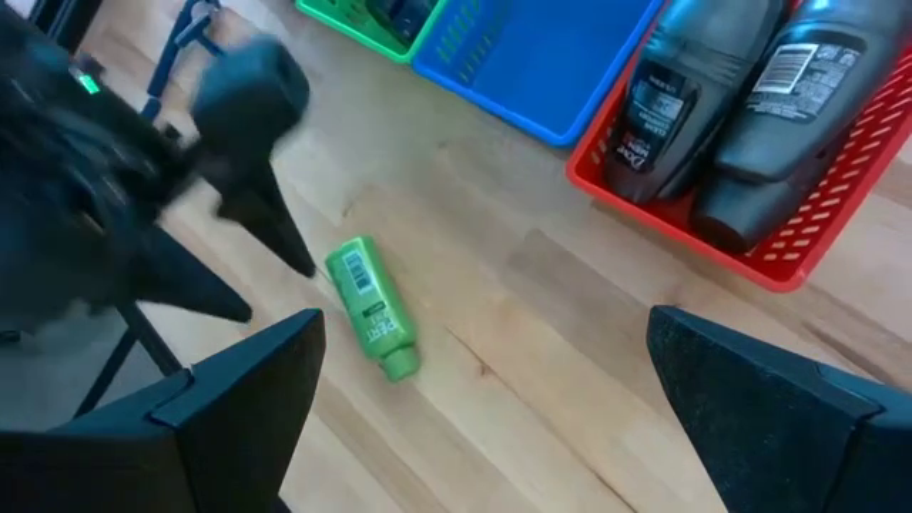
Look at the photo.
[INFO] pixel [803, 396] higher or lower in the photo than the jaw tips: lower
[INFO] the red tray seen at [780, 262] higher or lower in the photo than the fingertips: higher
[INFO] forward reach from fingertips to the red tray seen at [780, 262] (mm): 103
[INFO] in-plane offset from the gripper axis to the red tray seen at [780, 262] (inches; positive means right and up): (6, -1)
